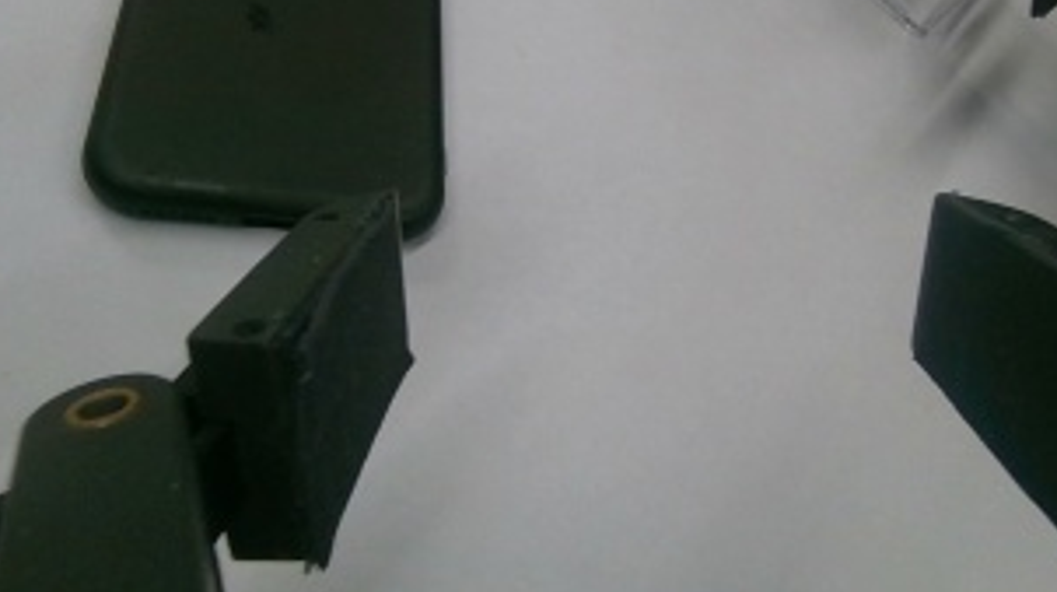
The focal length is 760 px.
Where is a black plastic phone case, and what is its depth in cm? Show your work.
Pixel: (267, 106)
Endpoints: (120, 22), (439, 22)
Apparent size = 439 − 120 = 319 px
Real size ≈ 7.7 cm
Depth = focal length × real size / apparent size = 760 × 7.7 / 319 = 18.3 cm
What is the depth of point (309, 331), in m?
0.072
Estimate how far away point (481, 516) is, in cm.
16.4
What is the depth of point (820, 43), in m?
0.298
